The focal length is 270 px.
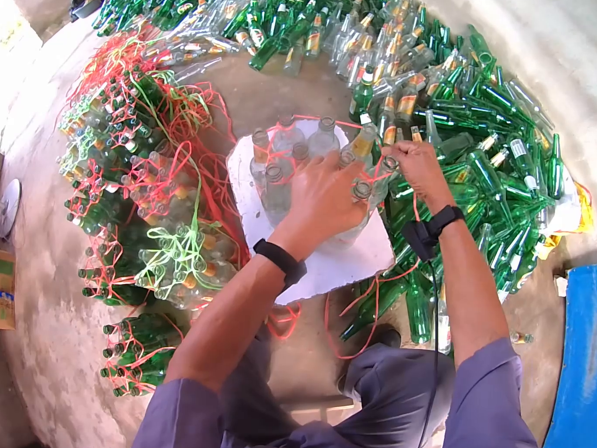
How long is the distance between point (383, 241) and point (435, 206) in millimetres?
274

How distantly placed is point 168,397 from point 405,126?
104.8 cm

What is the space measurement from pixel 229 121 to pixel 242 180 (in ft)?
1.471

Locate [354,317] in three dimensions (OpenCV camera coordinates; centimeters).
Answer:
(16.7, 28.1, 76.6)

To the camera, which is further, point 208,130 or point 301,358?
point 208,130

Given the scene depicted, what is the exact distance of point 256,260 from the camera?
0.329m

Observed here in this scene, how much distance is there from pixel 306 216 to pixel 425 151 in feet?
0.717

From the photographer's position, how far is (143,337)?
0.625 metres

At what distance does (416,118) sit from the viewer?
908 millimetres

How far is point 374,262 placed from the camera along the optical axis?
61.4 cm

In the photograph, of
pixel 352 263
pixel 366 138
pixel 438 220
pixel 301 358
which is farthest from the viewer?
pixel 301 358

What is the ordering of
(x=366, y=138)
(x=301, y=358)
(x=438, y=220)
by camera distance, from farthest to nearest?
(x=301, y=358), (x=366, y=138), (x=438, y=220)

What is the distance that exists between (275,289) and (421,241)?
0.731ft

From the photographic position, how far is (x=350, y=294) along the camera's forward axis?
0.795m

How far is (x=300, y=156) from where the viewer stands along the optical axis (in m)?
0.418

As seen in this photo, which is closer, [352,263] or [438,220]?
[438,220]

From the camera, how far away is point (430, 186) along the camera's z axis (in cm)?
36.4

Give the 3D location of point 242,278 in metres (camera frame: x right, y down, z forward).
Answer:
(-0.068, 0.065, 0.315)

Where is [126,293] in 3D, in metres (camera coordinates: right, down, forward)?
(-0.516, 0.201, 0.663)

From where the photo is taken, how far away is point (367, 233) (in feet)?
2.062

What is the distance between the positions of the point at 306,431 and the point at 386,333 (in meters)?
0.465

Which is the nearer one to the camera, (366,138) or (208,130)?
(366,138)

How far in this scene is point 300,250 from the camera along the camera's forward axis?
33.1 cm
